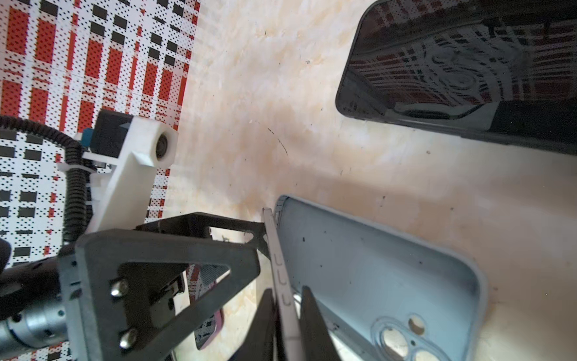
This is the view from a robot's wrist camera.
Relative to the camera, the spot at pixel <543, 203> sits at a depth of 3.7 inches.
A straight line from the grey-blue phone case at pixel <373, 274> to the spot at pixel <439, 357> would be 1.8 inches long.
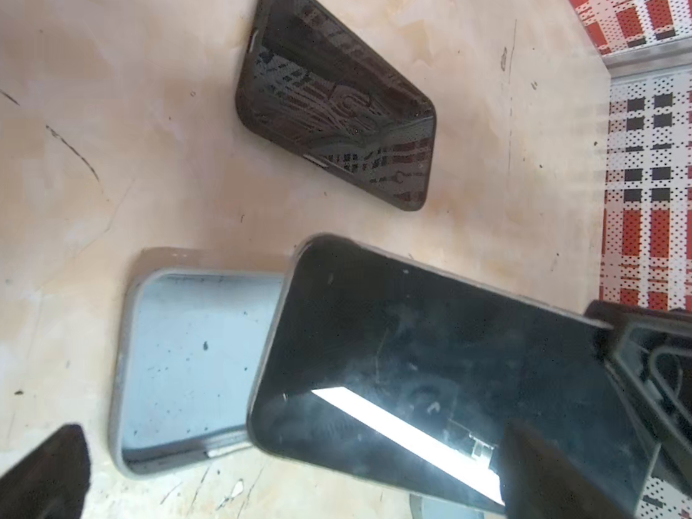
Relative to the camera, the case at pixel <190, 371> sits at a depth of 7.0 inches.
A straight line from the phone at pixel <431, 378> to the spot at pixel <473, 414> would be 0.8 inches long.
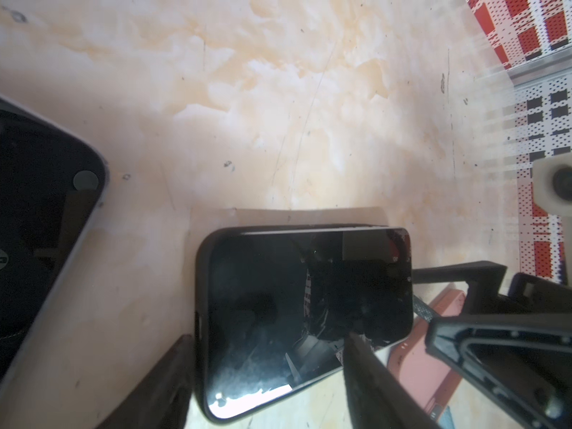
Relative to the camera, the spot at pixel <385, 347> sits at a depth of 5.9 inches.
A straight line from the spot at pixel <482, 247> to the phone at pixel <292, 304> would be 14.0 inches long.
